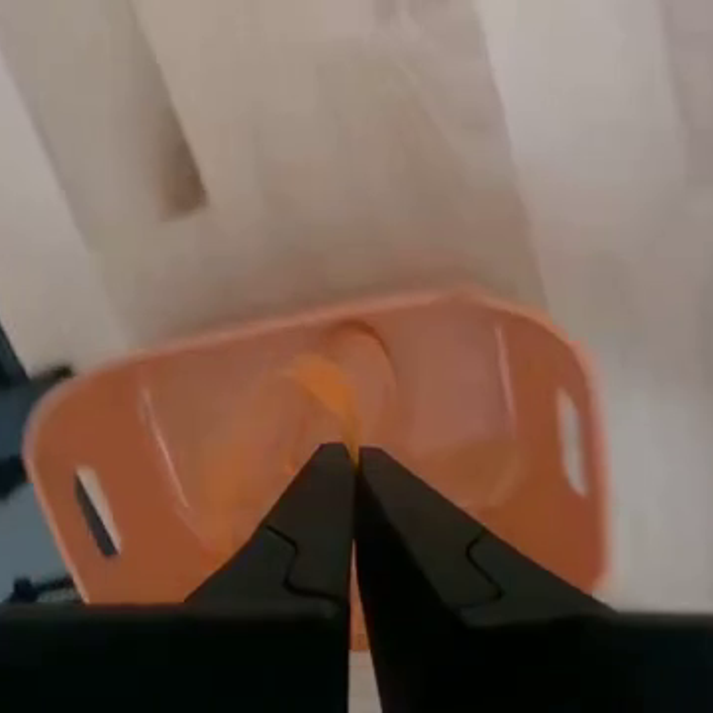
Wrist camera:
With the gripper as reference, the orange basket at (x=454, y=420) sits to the right.
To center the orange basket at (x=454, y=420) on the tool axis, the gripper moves 4.3 cm to the right and 4.2 cm down.
